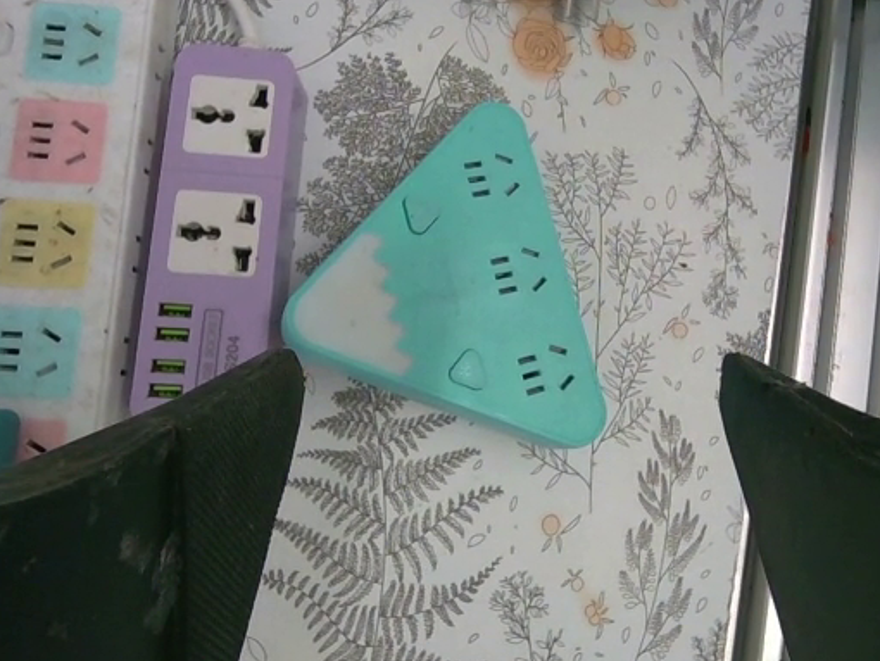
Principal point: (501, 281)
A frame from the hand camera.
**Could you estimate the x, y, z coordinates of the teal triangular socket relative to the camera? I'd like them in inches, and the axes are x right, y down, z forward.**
-0.4, 0.0, 10.8

